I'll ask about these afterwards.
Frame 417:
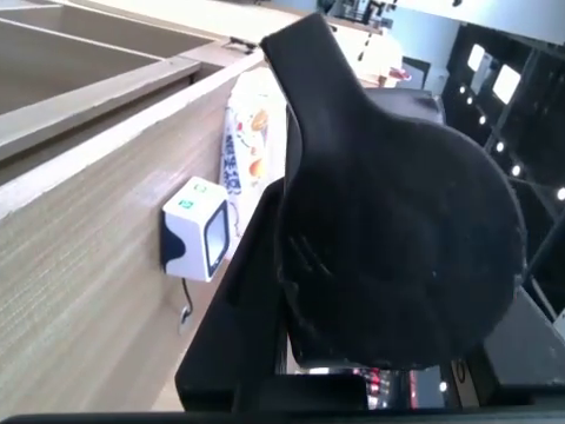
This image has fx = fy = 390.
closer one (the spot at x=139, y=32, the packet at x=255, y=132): the packet at x=255, y=132
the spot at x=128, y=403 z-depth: 58.0 cm
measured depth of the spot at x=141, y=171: 43.2 cm
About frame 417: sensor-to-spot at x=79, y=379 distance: 42.0 cm
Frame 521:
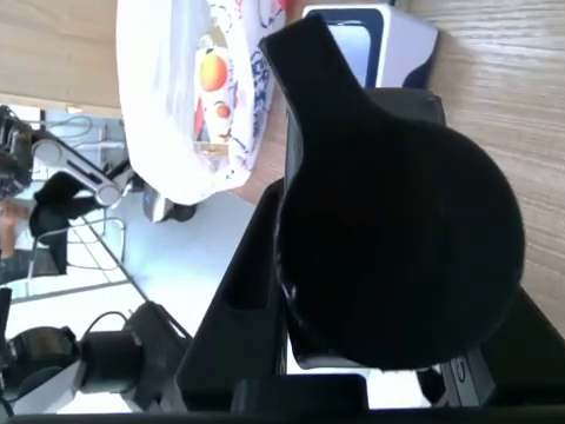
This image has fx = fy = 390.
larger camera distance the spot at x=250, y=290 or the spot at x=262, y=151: the spot at x=262, y=151
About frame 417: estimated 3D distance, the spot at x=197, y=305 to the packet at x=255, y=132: 38.6 cm
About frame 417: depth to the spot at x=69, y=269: 35.2 cm
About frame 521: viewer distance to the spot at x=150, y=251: 278.6 cm
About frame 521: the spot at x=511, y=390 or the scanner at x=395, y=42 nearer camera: the spot at x=511, y=390
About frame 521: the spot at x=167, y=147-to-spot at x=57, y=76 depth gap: 22.2 cm
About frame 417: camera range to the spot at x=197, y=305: 81.9 cm
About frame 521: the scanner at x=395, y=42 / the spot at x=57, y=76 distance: 70.7 cm
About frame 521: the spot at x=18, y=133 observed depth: 164.4 cm
